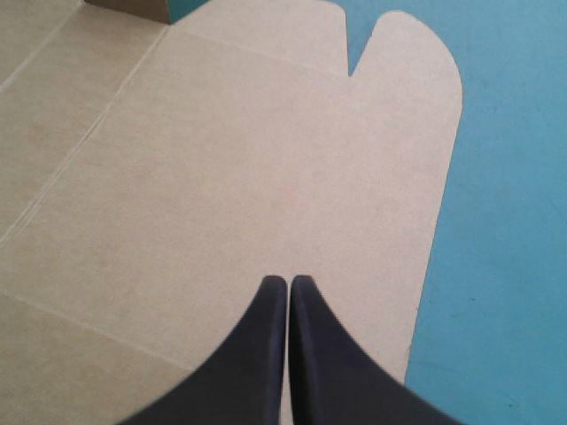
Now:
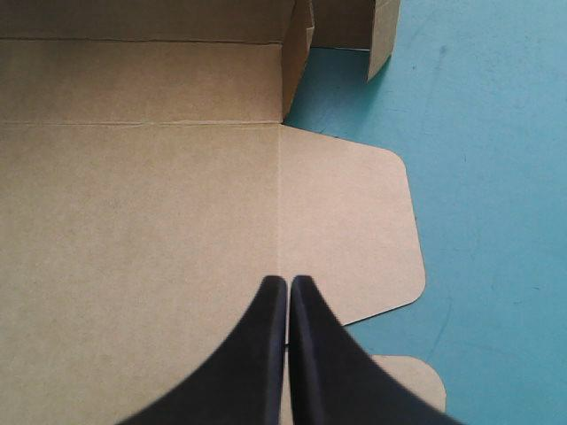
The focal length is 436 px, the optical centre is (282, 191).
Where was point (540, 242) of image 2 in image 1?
[473, 251]
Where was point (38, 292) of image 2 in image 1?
out of view
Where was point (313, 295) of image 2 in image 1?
on the gripper
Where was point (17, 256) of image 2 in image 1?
out of view
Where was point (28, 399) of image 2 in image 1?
out of view
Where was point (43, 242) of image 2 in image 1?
out of view
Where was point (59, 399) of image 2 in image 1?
out of view
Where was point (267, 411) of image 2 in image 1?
on the gripper
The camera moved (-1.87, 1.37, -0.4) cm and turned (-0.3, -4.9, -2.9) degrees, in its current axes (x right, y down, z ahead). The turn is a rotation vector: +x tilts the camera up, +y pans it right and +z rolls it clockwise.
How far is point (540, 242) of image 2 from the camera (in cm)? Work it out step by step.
In image 1: (473, 251)
Lens distortion: small
With the camera's turn undone = (473, 251) rotated by (0.3, 4.9, 2.9) degrees = (516, 262)
Parallax in x = 516 − 540 = -24 px
Pixels from centre = 516 − 282 = 234 px
Depth = (focal length × move right − pixels from centre × move ahead) ÷ parallax = (436 × (-1.87) − 234 × (-0.4)) ÷ (-24) = (-815.32 − (-93.6)) ÷ (-24) = -721.72 ÷ (-24) = 30.1 cm
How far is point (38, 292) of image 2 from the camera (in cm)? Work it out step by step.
In image 1: out of view, so can't triangulate
Depth by eye ≈ 29.2 cm
